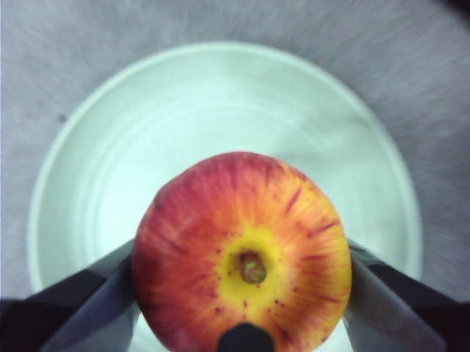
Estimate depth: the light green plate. ~8.3 inches.
